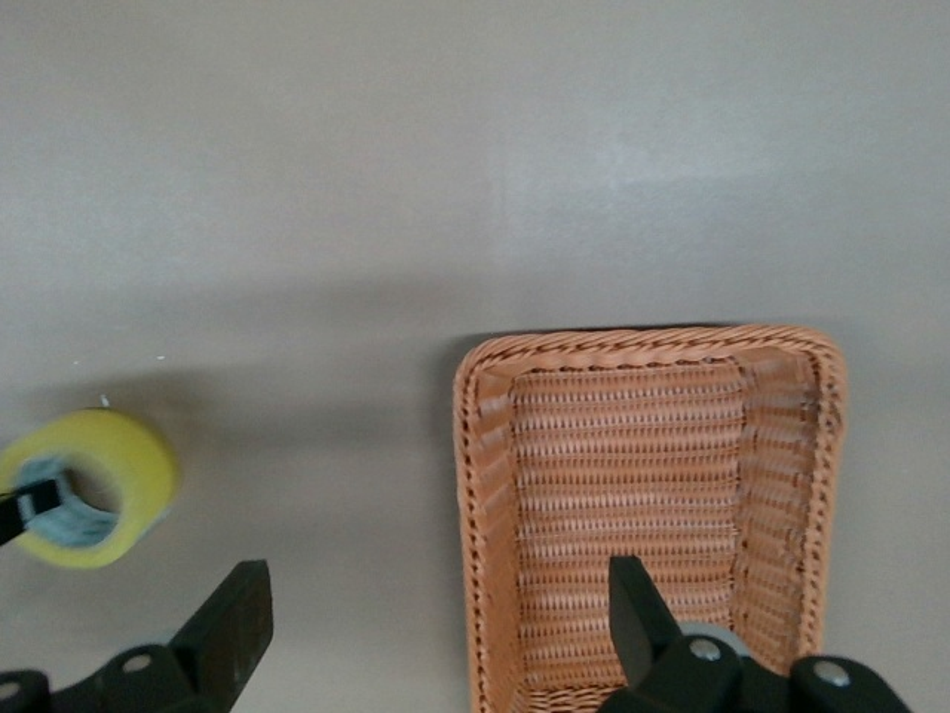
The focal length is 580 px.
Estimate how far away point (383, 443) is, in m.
0.439
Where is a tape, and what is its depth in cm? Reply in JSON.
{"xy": [100, 444], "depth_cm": 40.9}
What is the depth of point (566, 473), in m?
0.436
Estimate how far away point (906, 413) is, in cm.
41.7
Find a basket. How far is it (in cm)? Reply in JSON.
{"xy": [680, 449], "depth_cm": 42.8}
